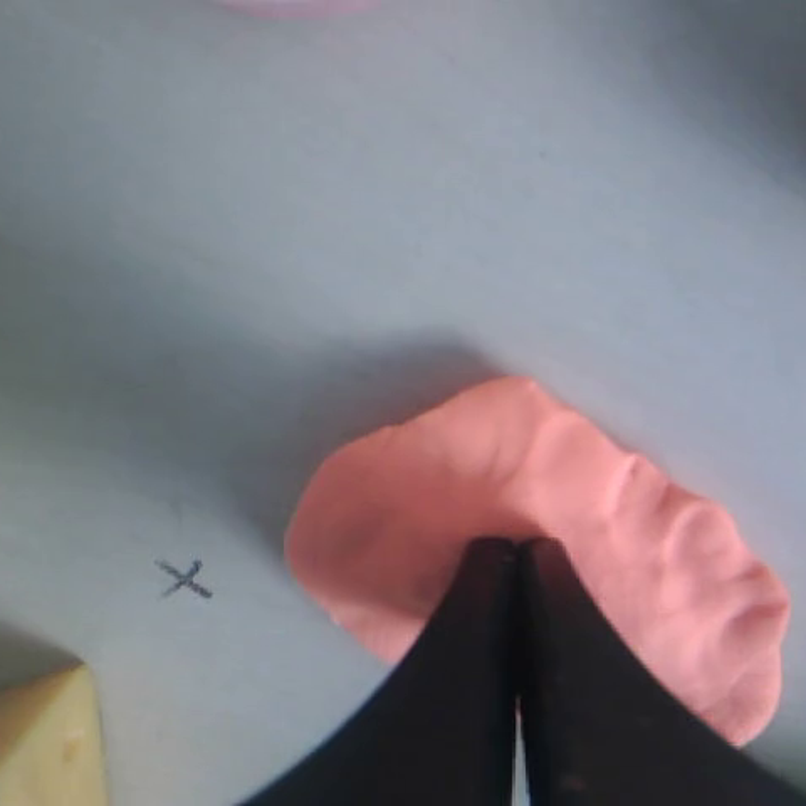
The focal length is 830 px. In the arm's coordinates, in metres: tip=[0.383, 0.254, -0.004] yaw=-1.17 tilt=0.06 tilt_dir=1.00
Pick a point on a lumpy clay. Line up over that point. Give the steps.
Lumpy clay: at (648, 538)
Going straight down, the gripper lands at: (521, 532)
Offset right in the image ≈ 0.020 m
Offset up in the image ≈ 0.004 m
Image right, in the arm's axes = (cos(yaw), sin(yaw)) = (cos(-1.17), sin(-1.17)) = (0.390, -0.921)
Image up, in the arm's axes = (-sin(yaw), cos(yaw)) = (0.921, 0.390)
Move = offset right × image right + offset up × image up = 0.020 × (0.390, -0.921) + 0.004 × (0.921, 0.390) = (0.011, -0.017) m
Target = tip + move = (0.383, 0.254) + (0.011, -0.017) = (0.394, 0.237) m
Length of the move = √(0.011² + (-0.017)²) = 0.02025 m
Already lined up (within 0.02 m)? 0.02025 ≥ 0.02, so no
